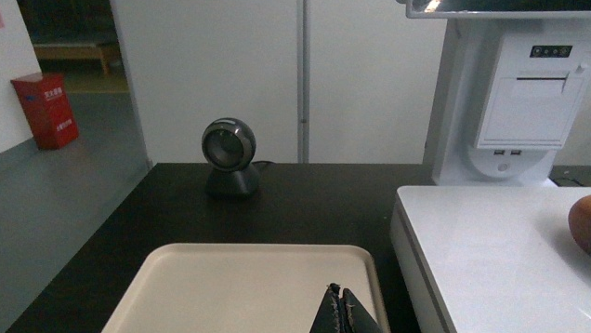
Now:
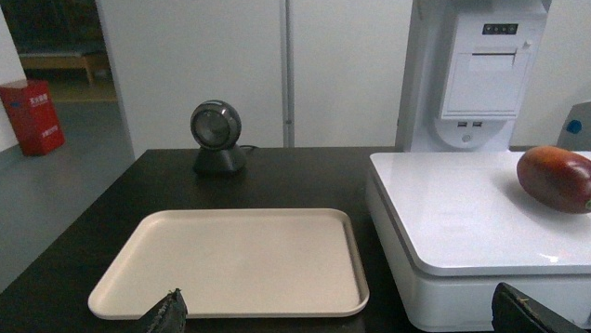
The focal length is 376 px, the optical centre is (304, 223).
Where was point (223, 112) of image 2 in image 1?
[236, 131]
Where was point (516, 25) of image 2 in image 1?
[569, 47]
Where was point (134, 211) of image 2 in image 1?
[140, 240]
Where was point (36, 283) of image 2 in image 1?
[33, 332]
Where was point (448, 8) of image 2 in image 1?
[491, 28]
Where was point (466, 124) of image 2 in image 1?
[503, 152]
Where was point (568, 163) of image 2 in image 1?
out of view
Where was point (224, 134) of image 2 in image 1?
[238, 154]
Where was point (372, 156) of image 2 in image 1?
[398, 190]
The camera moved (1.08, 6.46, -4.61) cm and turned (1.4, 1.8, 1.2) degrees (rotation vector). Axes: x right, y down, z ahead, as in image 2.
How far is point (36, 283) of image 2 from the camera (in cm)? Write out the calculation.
Same point in image 1: (33, 332)
Lens distortion: small
Corrected for the turn = (33, 332) rotated by (-1.4, -1.8, -1.2) degrees = (15, 351)
Shift in y = 351 − 283 = 68 px
Pixels from centre = 351 − 223 = 128 px
Depth = (focal length × move down − pixels from centre × move ahead) / shift = (376 × 6.46 − 128 × (-4.61)) / 68 = (2428.96 − (-590.08)) / 68 = 3019.04 / 68 = 44.4 cm
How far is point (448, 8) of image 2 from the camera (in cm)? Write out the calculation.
Same point in image 1: (491, 28)
Lens distortion: small
Corrected for the turn = (491, 28) rotated by (-1.4, -1.8, -1.2) degrees = (470, 39)
Shift in y = 39 − 8 = 31 px
Pixels from centre = 39 − 223 = -184 px
Depth = (focal length × move down − pixels from centre × move ahead) / shift = (376 × 6.46 − (-184) × (-4.61)) / 31 = (2428.96 − 848.24) / 31 = 1580.72 / 31 = 51.0 cm
